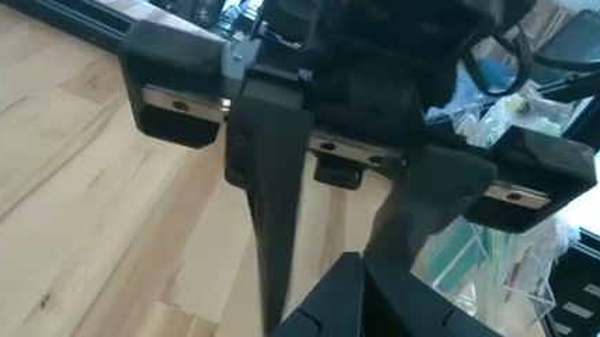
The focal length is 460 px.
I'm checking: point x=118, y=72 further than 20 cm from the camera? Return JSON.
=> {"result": true}
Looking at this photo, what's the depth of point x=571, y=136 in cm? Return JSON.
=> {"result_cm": 51.7}
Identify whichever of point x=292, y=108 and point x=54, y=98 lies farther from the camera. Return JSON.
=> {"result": "point x=54, y=98"}
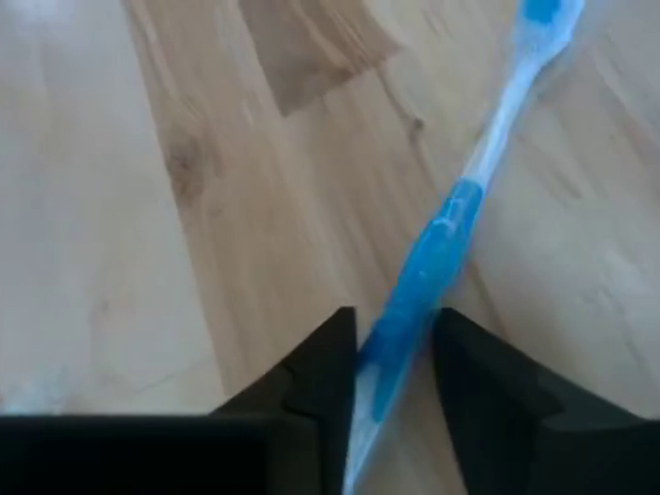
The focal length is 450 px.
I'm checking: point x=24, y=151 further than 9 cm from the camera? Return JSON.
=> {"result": true}
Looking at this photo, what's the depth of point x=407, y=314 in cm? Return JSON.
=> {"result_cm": 8.7}
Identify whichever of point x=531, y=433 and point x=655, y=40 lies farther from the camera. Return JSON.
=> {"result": "point x=655, y=40"}
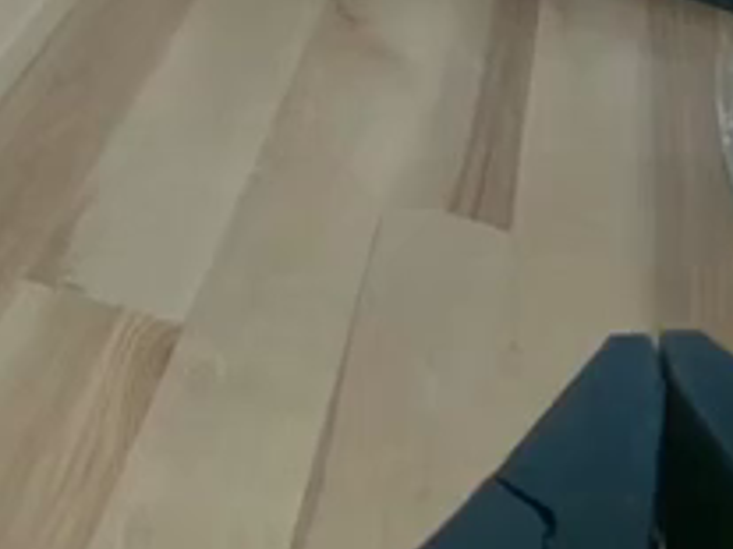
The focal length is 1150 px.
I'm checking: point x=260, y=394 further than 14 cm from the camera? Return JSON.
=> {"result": true}
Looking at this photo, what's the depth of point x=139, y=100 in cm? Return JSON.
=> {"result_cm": 39.3}
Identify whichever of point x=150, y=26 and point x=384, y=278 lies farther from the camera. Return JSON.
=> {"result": "point x=150, y=26"}
